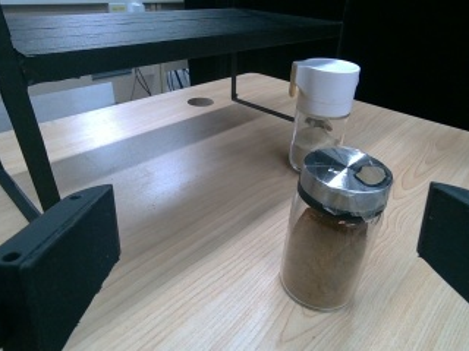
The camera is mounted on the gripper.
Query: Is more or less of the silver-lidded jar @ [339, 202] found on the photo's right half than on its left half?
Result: more
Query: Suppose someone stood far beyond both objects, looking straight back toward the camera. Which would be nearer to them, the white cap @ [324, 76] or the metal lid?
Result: the white cap
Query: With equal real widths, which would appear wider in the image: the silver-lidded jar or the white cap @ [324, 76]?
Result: the silver-lidded jar
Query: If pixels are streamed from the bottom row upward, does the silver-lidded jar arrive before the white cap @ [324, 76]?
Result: yes
